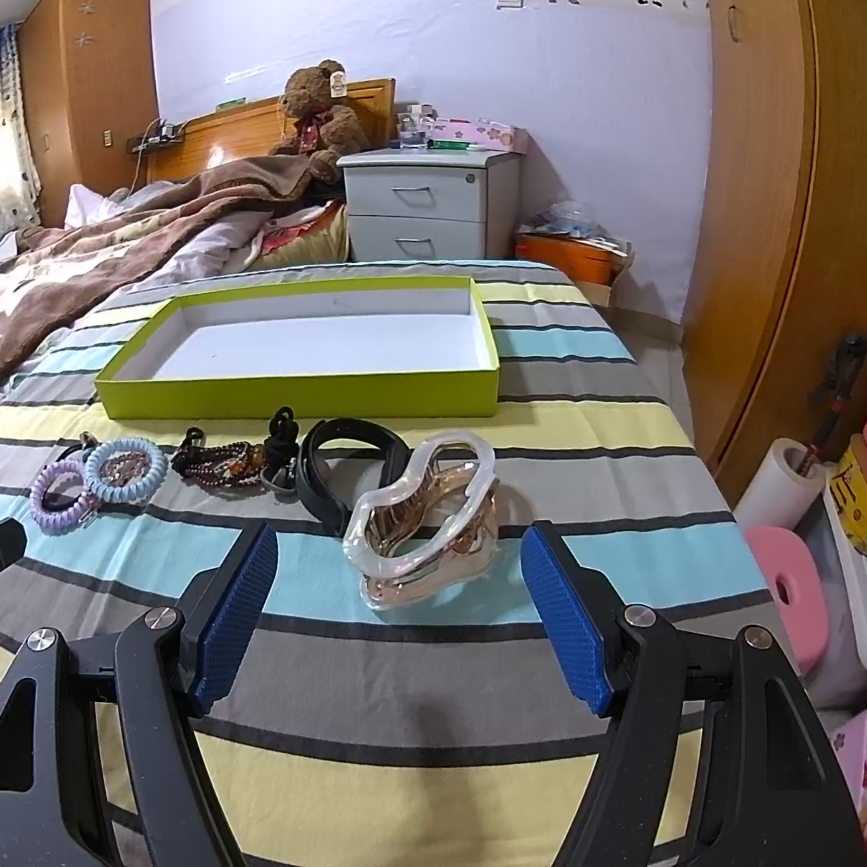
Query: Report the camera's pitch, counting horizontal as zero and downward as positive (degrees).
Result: About 41°
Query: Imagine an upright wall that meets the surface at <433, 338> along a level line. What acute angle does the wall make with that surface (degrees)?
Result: About 89°
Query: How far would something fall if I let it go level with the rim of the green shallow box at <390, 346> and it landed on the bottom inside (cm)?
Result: About 3.1 cm
